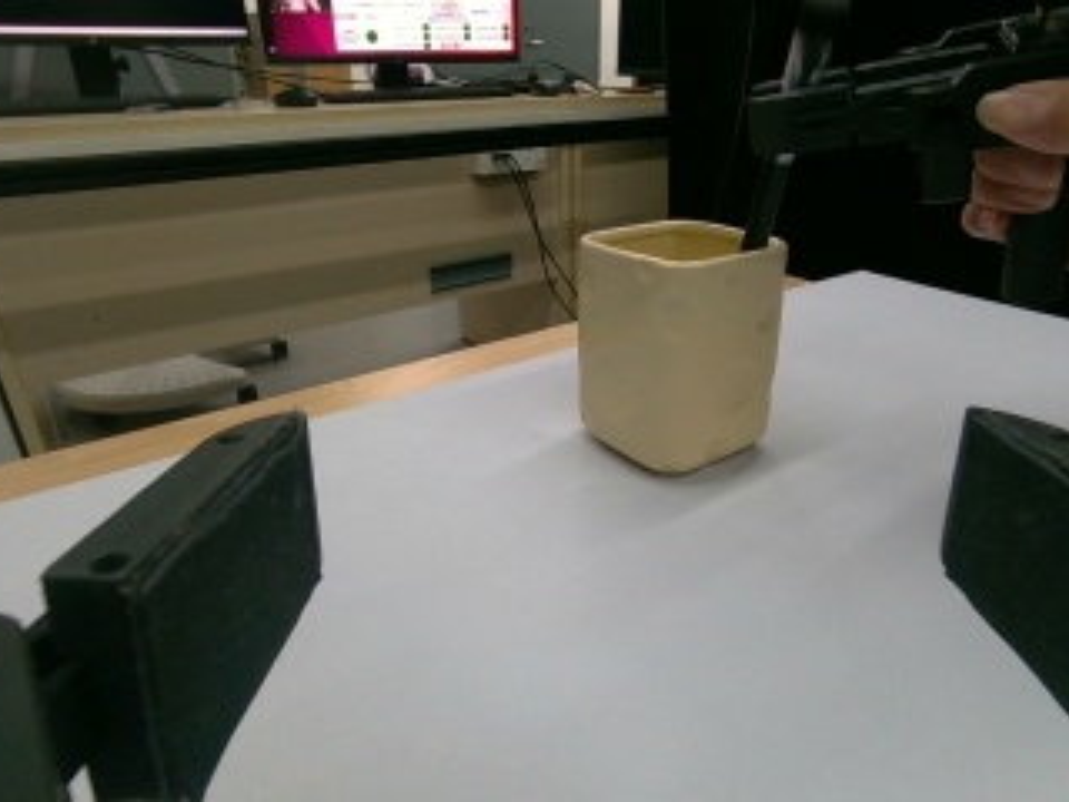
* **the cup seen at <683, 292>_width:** 97 mm
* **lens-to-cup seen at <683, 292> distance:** 316 mm
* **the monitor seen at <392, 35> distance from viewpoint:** 1706 mm
